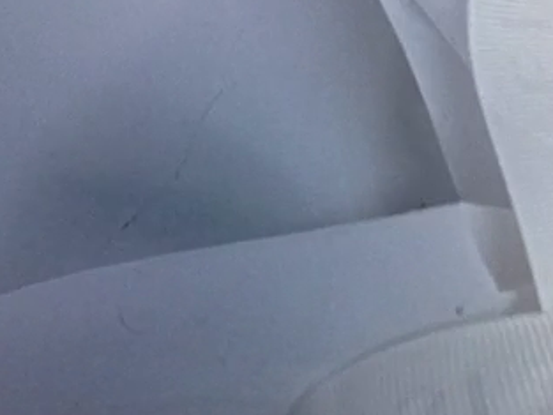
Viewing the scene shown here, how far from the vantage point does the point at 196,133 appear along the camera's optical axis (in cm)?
12.2

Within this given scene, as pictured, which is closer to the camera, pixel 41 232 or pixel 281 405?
pixel 281 405

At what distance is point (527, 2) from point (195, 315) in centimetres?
7.4

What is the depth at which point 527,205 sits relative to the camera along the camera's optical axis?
8.2 cm

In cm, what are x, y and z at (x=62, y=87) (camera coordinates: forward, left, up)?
(12.4, 4.4, 2.5)

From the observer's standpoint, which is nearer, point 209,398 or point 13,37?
point 209,398

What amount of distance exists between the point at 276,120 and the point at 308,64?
14 millimetres

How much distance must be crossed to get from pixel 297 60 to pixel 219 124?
2.0 centimetres

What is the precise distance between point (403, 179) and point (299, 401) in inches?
1.98

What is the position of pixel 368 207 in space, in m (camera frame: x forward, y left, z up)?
(0.117, -0.017, 0.000)

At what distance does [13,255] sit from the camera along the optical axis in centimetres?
11.6

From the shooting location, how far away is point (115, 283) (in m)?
0.10

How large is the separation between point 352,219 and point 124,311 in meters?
0.05

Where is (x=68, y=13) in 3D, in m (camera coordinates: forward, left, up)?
(0.127, 0.046, 0.043)

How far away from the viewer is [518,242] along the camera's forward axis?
0.09 meters

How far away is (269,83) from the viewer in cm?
12.4

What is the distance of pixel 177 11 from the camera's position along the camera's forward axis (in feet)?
0.42

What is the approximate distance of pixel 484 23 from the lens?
9.4 centimetres

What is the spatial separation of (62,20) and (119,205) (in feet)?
0.14

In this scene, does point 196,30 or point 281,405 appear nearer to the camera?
point 281,405

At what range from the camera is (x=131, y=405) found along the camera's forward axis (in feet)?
0.31
